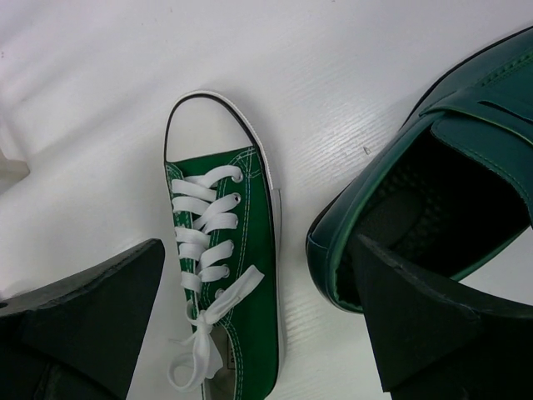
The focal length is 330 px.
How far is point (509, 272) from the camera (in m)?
0.257
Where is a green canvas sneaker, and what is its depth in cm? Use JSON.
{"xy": [222, 183], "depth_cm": 24.3}
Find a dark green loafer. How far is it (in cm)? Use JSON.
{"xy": [443, 197], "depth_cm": 23.2}
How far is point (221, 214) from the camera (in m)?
0.233
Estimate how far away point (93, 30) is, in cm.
30.8
